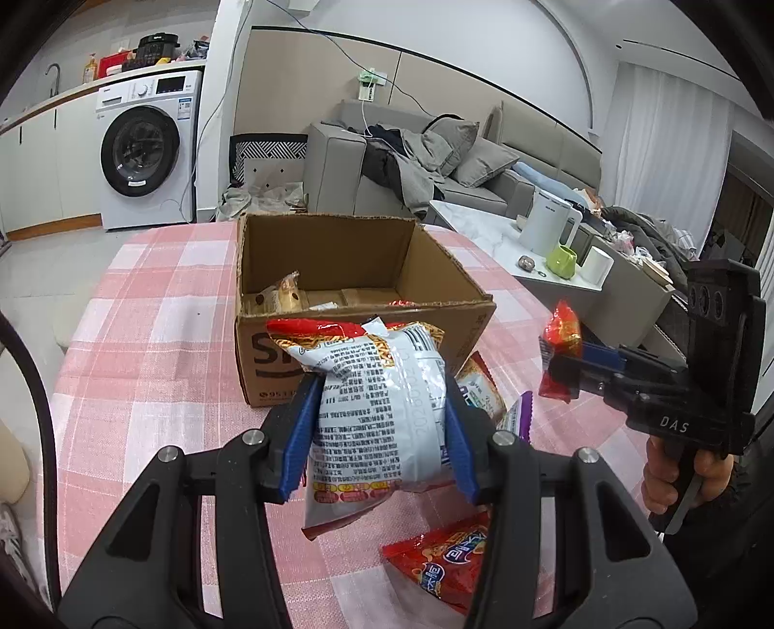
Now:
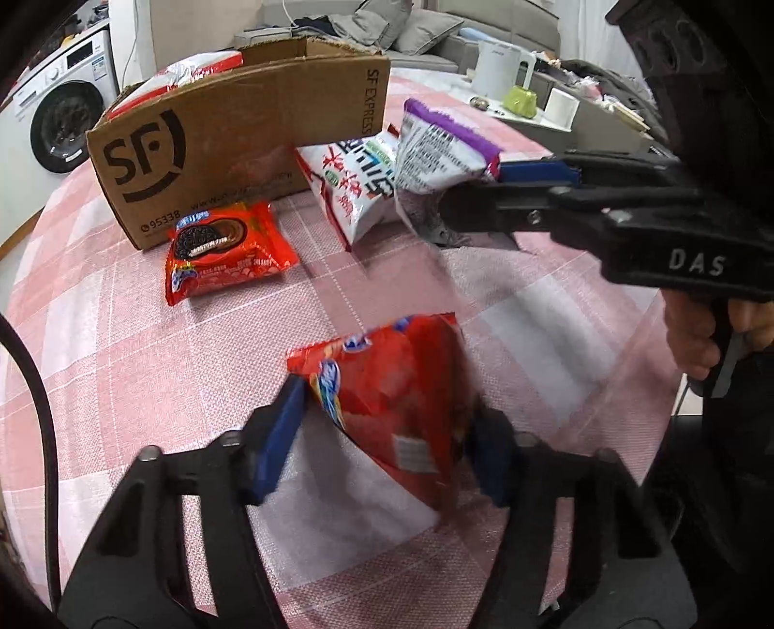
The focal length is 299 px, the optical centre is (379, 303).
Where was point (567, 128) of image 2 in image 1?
[598, 287]
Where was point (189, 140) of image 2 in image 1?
hidden
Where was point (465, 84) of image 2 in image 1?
[513, 234]
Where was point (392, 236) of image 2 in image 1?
hidden
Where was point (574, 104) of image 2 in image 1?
[609, 263]
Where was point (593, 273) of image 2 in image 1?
hidden
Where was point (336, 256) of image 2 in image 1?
hidden
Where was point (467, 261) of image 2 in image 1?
hidden
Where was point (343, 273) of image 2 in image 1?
hidden
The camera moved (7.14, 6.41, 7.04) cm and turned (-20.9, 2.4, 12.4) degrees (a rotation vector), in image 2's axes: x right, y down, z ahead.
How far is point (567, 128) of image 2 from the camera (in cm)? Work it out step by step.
Same point in image 1: (598, 287)
Lens distortion: too large to triangulate
Depth by eye ≈ 79.6 cm
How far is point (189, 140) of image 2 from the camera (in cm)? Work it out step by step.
Same point in image 1: hidden, so can't triangulate
Depth by eye ≈ 13.2 cm
